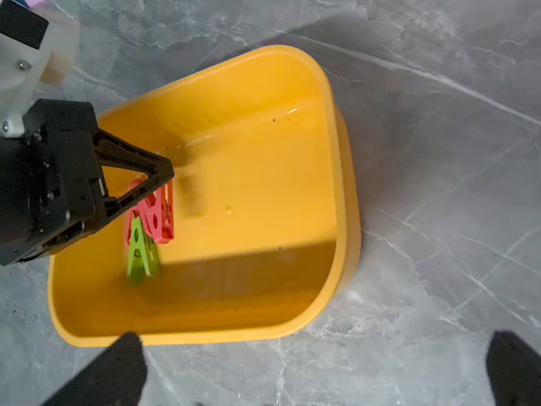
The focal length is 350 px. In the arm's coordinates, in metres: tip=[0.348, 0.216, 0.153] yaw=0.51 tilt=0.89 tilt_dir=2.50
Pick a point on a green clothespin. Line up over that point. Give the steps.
Green clothespin: at (142, 254)
Spot straight below the gripper: (411, 312)
Offset right in the image: about -0.215 m
Offset up in the image: about 0.034 m
Image right, in the arm's axes = (cos(yaw), sin(yaw)) = (cos(0.51), sin(0.51)) = (0.873, 0.488)
Image up, in the arm's axes = (-sin(yaw), cos(yaw)) = (-0.488, 0.873)
Move = offset right * image right + offset up * image up = -0.215 * (0.873, 0.488) + 0.034 * (-0.488, 0.873) = (-0.204, -0.075) m
Target = tip + move = (0.348, 0.216) + (-0.204, -0.075) = (0.144, 0.141) m
Length of the move = sqrt((-0.204)^2 + (-0.075)^2) = 0.217 m
Lined up before the move (within 0.02 m)? 0.217 >= 0.02, so no
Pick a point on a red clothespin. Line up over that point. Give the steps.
Red clothespin: at (161, 210)
Spot straight below the gripper: (411, 312)
Offset right in the image: about -0.198 m
Offset up in the image: about 0.068 m
Image right, in the arm's axes = (cos(yaw), sin(yaw)) = (cos(0.51), sin(0.51)) = (0.873, 0.488)
Image up, in the arm's axes = (-sin(yaw), cos(yaw)) = (-0.488, 0.873)
Move = offset right * image right + offset up * image up = -0.198 * (0.873, 0.488) + 0.068 * (-0.488, 0.873) = (-0.206, -0.037) m
Target = tip + move = (0.348, 0.216) + (-0.206, -0.037) = (0.142, 0.179) m
Length of the move = sqrt((-0.206)^2 + (-0.037)^2) = 0.209 m
Lined up before the move (within 0.02 m)? 0.209 >= 0.02, so no
